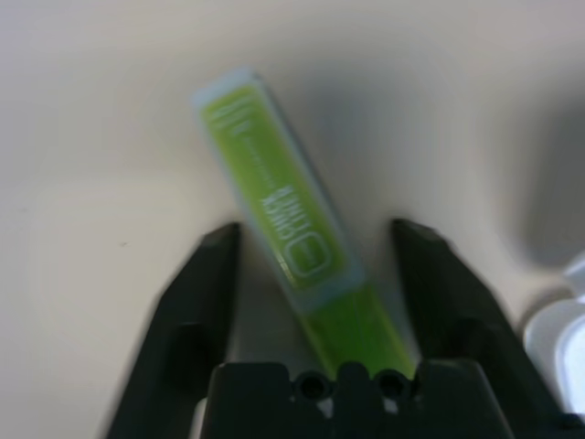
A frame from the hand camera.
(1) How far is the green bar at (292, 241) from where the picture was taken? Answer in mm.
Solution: 112 millimeters
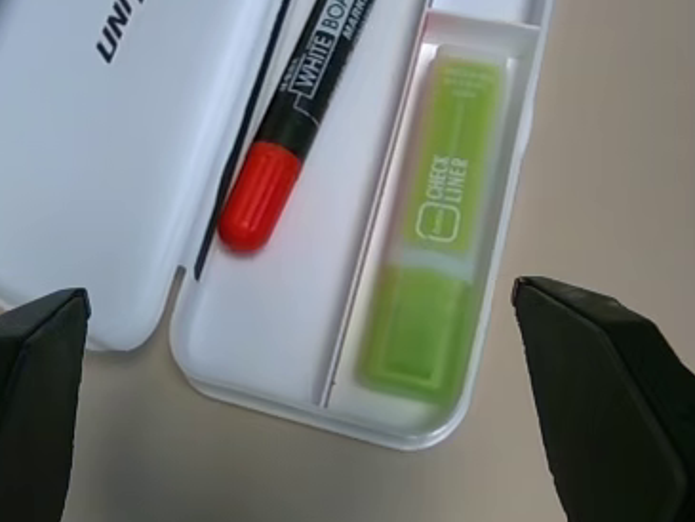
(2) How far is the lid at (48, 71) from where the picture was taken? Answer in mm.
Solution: 180 millimeters
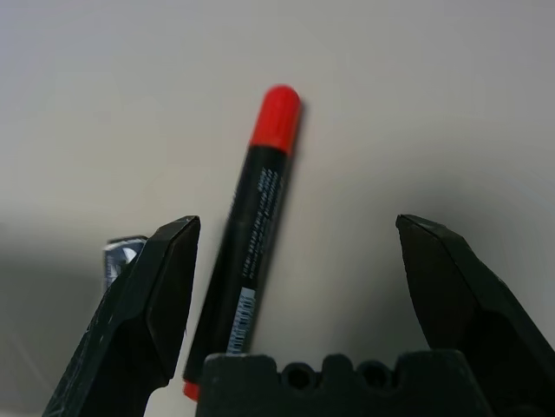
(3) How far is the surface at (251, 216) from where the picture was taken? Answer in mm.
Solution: 129 millimeters
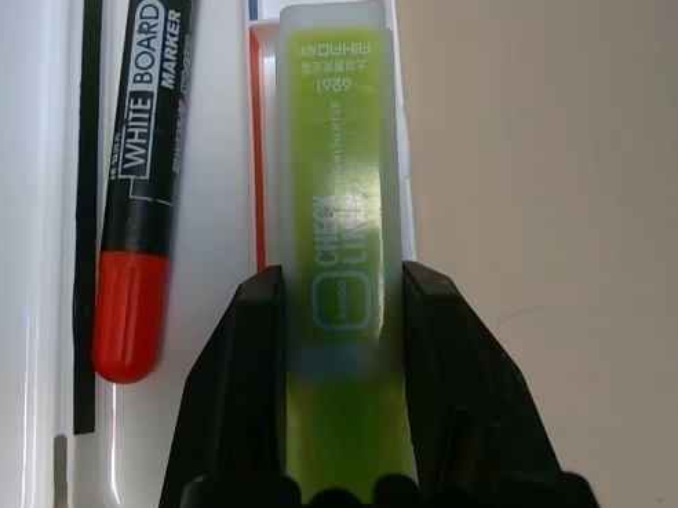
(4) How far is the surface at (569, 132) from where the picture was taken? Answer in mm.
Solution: 150 millimeters
